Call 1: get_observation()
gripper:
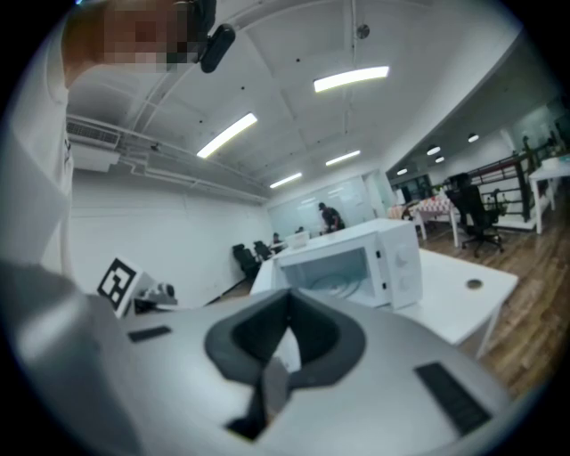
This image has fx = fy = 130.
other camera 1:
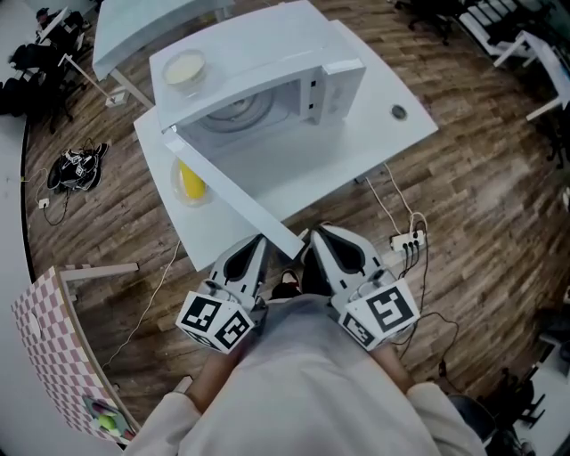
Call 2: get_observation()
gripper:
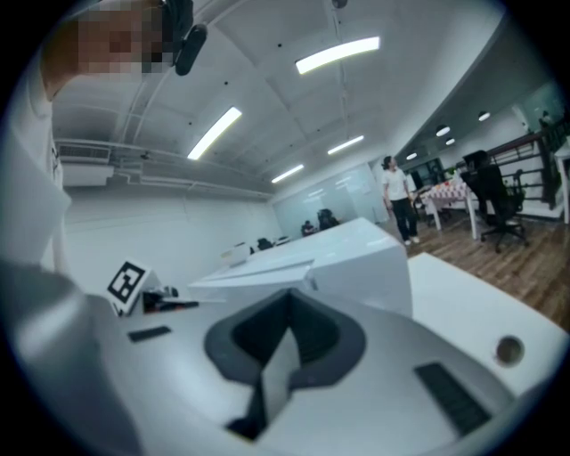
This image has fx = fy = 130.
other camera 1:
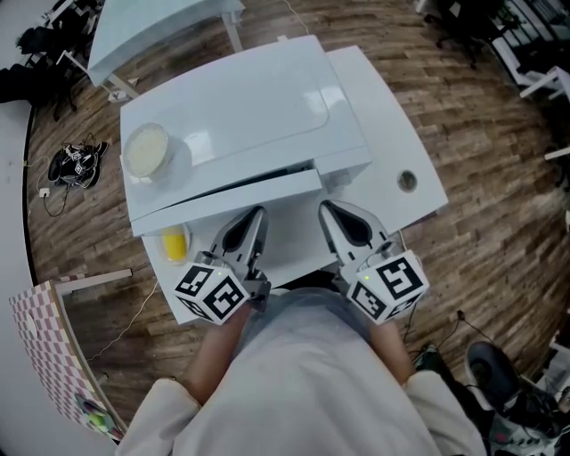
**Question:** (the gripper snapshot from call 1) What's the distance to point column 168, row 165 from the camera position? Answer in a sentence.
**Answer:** The picture puts point column 168, row 165 at a depth of 7.4 ft.

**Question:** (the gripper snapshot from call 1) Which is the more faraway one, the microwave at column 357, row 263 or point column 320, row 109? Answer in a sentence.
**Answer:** Of the two, the microwave at column 357, row 263 and point column 320, row 109, the farther is point column 320, row 109.

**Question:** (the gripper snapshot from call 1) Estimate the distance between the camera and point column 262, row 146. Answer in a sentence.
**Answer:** Point column 262, row 146 is at a depth of 11.9 ft.

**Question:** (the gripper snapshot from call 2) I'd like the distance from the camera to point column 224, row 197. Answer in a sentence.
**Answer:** Point column 224, row 197 appears at a camera distance of 13.4 ft.

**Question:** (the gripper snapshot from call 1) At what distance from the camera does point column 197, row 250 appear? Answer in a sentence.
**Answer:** The z-distance from the camera to point column 197, row 250 is 9.3 ft.

